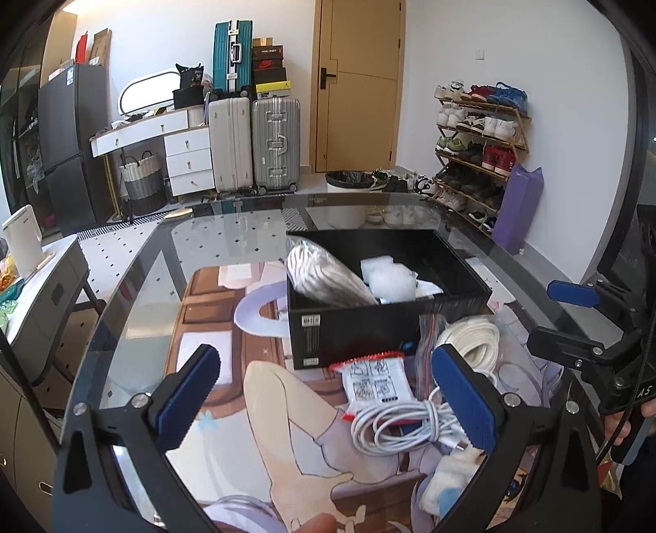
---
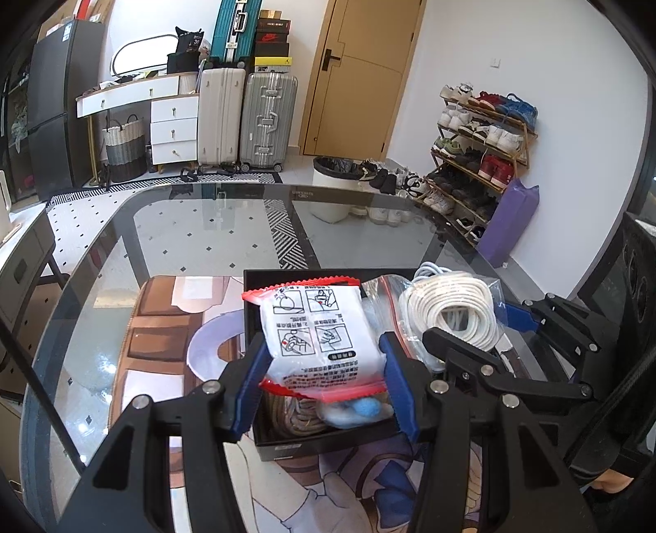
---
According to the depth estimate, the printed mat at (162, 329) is 19.1 centimeters from the camera.
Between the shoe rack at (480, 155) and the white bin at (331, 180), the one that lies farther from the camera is the shoe rack.
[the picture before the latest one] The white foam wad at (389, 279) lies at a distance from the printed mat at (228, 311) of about 17.2 centimeters.
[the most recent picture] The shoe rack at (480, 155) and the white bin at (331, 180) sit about 102.0 centimeters from each other.
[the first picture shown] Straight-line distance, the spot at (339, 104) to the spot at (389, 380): 241.4 centimeters.
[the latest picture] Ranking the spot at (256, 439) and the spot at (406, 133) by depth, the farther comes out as the spot at (406, 133).
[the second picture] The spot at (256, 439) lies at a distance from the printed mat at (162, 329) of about 15.8 centimeters.
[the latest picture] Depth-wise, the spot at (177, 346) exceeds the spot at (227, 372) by 10.1 centimeters.
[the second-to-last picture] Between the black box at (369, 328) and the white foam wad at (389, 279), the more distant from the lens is the white foam wad.
